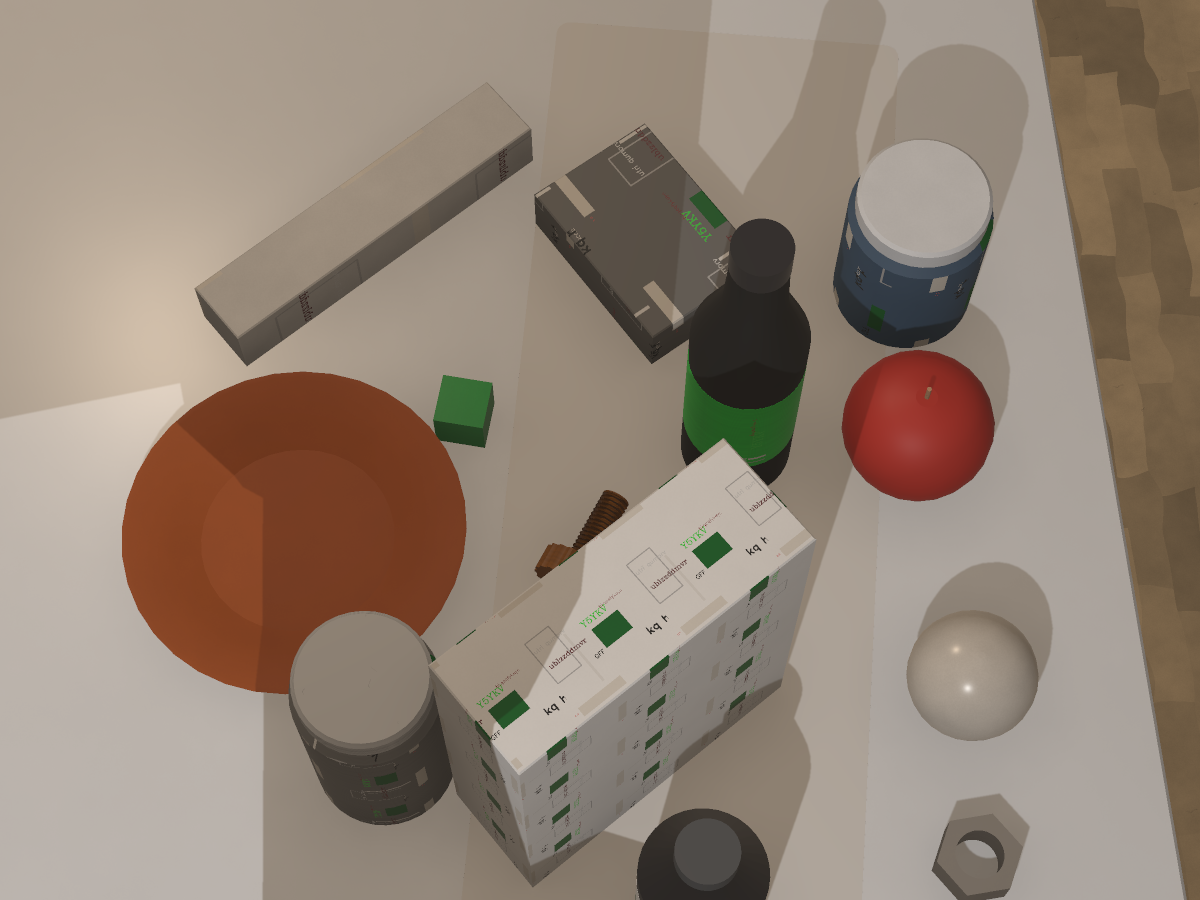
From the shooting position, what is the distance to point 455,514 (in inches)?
48.96

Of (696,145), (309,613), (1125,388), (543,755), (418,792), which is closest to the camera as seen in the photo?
(543,755)

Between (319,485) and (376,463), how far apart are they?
0.033 metres

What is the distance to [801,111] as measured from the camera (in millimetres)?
1361

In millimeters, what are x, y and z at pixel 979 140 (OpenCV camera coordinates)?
(220, -180, 1354)

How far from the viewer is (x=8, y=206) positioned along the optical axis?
4.386ft

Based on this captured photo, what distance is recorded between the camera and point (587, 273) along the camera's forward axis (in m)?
1.301

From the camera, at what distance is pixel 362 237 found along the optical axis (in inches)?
50.69

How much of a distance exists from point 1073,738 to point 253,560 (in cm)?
44.3

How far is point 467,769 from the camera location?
110.6cm

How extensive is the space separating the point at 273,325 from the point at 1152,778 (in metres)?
0.528

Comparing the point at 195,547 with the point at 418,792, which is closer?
the point at 418,792

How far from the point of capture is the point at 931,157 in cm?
122.3

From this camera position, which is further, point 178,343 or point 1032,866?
point 178,343

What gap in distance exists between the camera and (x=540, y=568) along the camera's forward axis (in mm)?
1223

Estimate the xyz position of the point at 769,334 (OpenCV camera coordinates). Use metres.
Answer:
(0.081, -0.055, 1.114)

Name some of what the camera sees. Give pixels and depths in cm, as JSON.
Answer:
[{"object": "block", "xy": [464, 411], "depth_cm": 125.8}, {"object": "box", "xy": [365, 223], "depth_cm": 129.1}]
